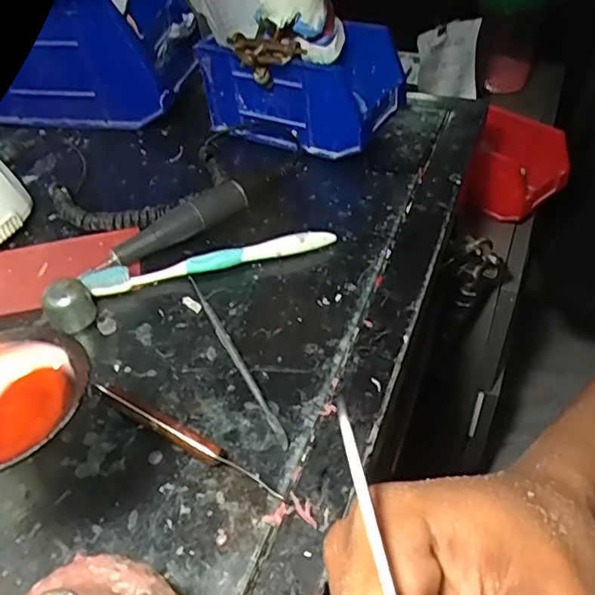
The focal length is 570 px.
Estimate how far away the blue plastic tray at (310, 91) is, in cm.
54.3
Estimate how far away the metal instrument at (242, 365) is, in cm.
36.8
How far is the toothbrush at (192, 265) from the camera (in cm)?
42.7
